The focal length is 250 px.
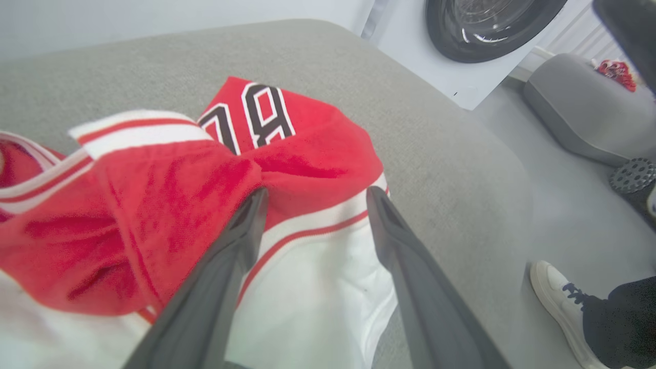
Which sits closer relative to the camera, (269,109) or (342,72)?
(269,109)

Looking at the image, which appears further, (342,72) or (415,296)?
(342,72)

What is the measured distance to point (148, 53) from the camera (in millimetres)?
255

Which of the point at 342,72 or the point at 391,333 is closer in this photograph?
the point at 391,333

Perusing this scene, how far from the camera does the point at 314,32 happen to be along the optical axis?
43.0 cm

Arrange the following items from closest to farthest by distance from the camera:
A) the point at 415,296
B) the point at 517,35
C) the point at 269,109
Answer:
1. the point at 415,296
2. the point at 269,109
3. the point at 517,35

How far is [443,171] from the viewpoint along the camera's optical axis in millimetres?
289

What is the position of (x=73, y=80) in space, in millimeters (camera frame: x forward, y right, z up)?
(201, -214, 82)

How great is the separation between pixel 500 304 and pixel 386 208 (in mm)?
211

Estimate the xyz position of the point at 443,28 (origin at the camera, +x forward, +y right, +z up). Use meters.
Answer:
(0.884, 0.423, 0.536)

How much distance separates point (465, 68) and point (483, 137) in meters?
0.89

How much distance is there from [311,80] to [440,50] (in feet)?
2.95

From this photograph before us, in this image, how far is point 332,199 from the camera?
0.13 meters

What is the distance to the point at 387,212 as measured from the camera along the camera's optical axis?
90 millimetres

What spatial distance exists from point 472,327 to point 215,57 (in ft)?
1.07

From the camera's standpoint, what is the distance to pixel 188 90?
231 millimetres

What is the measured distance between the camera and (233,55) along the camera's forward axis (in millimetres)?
296

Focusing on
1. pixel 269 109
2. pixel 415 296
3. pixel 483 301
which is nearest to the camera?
pixel 415 296

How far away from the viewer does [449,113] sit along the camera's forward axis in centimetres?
39.5

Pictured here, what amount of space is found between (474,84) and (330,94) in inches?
42.71

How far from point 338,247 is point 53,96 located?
24.8cm

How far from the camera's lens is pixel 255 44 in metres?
0.33

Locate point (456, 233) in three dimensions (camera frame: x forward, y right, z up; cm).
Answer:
(24.3, 12.8, -5.5)
